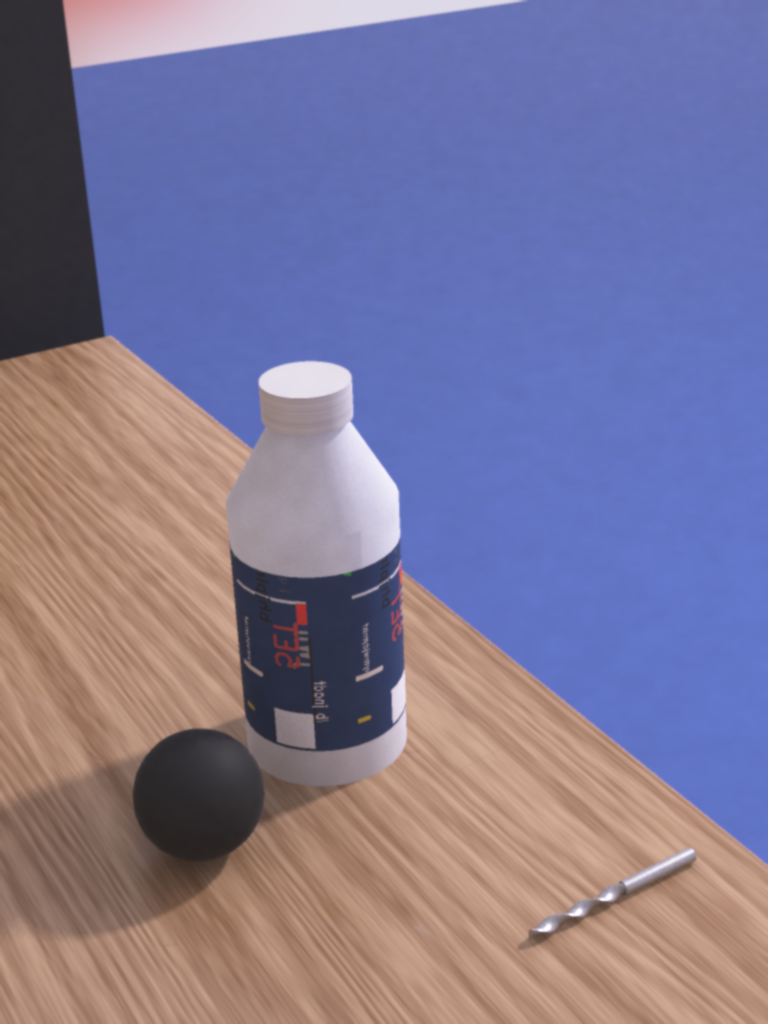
[INFO] nearer to lens (the ball @ x=198, y=794 / the spot at x=572, y=19): the ball @ x=198, y=794
[INFO] the spot at x=467, y=154 distance from viewpoint: 13 ft
[INFO] closer one (the bottle @ x=317, y=586, the spot at x=737, y=361): the bottle @ x=317, y=586
